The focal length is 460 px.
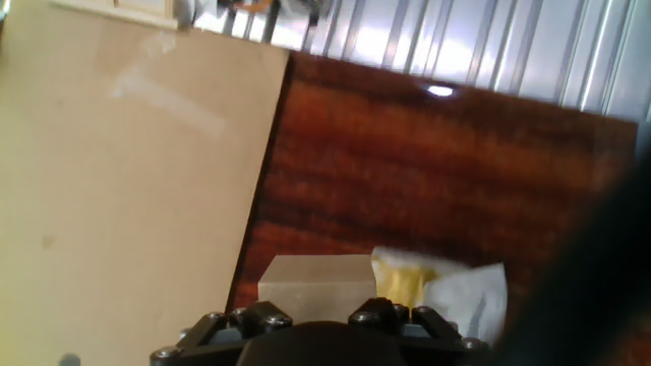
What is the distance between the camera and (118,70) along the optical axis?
462 millimetres

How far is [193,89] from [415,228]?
0.834ft

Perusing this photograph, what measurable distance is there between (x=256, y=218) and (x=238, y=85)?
13.1 cm

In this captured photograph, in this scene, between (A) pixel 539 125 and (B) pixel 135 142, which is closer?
(A) pixel 539 125

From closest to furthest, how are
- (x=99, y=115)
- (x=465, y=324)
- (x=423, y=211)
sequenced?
(x=465, y=324), (x=423, y=211), (x=99, y=115)

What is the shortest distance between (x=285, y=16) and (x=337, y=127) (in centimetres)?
12.2

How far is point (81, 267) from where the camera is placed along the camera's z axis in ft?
1.489

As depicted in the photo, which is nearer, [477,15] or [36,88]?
[477,15]

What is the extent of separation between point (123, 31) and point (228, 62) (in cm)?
11.4

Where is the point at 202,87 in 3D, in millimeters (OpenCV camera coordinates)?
(-124, -90, 454)

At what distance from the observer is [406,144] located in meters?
0.437

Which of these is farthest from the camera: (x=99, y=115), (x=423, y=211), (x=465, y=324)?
(x=99, y=115)

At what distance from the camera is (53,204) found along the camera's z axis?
0.460 meters

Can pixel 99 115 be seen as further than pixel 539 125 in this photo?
Yes

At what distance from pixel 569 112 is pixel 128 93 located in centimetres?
42.2

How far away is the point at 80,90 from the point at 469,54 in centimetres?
38.4

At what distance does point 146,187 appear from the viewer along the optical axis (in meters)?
0.452

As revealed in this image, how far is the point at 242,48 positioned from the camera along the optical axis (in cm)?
45.3

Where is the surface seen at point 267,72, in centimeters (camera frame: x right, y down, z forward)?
(-6.0, -10.4, 44.9)

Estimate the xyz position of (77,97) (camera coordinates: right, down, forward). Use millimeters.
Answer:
(-252, -82, 464)

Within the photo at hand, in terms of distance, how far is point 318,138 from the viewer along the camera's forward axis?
1.460 ft

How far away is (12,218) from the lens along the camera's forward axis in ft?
1.521

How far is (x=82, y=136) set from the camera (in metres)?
0.461
